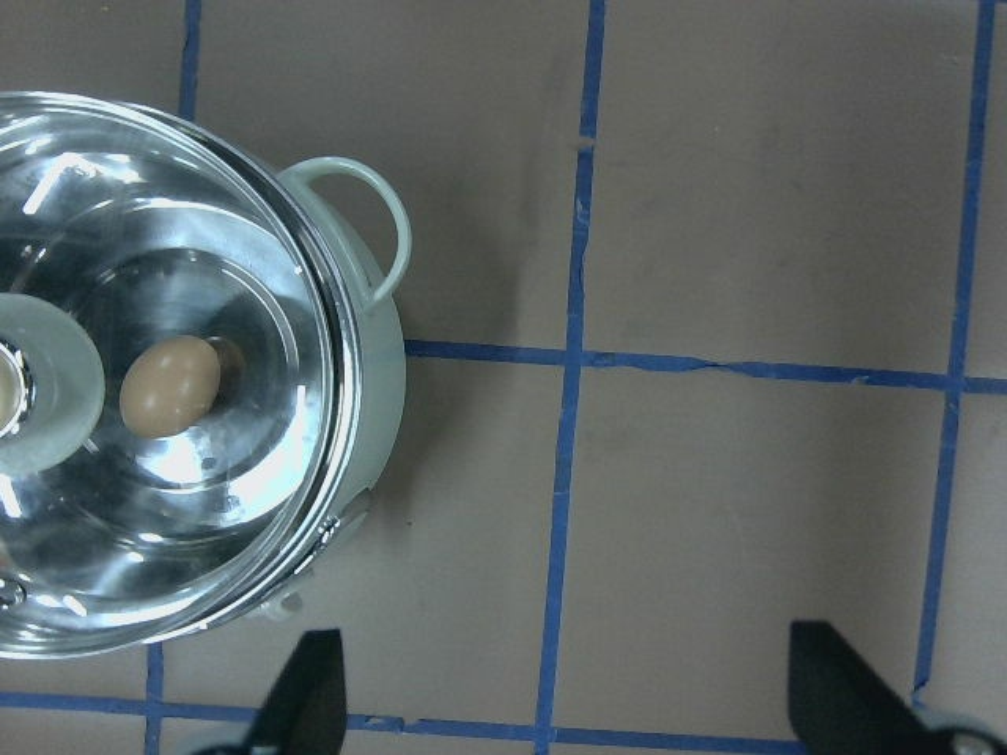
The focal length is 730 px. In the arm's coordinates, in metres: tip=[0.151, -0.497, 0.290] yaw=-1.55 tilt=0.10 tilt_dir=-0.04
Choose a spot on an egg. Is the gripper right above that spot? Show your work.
Egg: pixel (173, 381)
Spot straight below the gripper: (526, 477)
Error right in the picture ≈ -0.178 m
Error up in the picture ≈ 0.063 m
Picture right, in the arm's axes = (cos(yaw), sin(yaw)) = (cos(-1.55), sin(-1.55)) = (0.021, -1.000)
Picture up, in the arm's axes = (-sin(yaw), cos(yaw)) = (1.000, 0.021)
Move = error right * picture right + error up * picture up = -0.178 * (0.021, -1.000) + 0.063 * (1.000, 0.021) = (0.059, 0.179) m
New position = tip + move = (0.151, -0.497) + (0.059, 0.179) = (0.210, -0.318) m
Length of the move = sqrt(0.059^2 + 0.179^2) = 0.188 m
Lined up (within 0.02 m)? 0.188 >= 0.02, so no
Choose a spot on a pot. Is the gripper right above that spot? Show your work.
Pot: pixel (205, 360)
Spot straight below the gripper: (526, 477)
Error right in the picture ≈ -0.165 m
Error up in the picture ≈ 0.073 m
Picture right, in the arm's axes = (cos(yaw), sin(yaw)) = (cos(-1.55), sin(-1.55)) = (0.021, -1.000)
Picture up, in the arm's axes = (-sin(yaw), cos(yaw)) = (1.000, 0.021)
Move = error right * picture right + error up * picture up = -0.165 * (0.021, -1.000) + 0.073 * (1.000, 0.021) = (0.070, 0.167) m
New position = tip + move = (0.151, -0.497) + (0.070, 0.167) = (0.221, -0.330) m
Length of the move = sqrt(0.070^2 + 0.167^2) = 0.181 m
Lined up (within 0.02 m)? 0.181 >= 0.02, so no
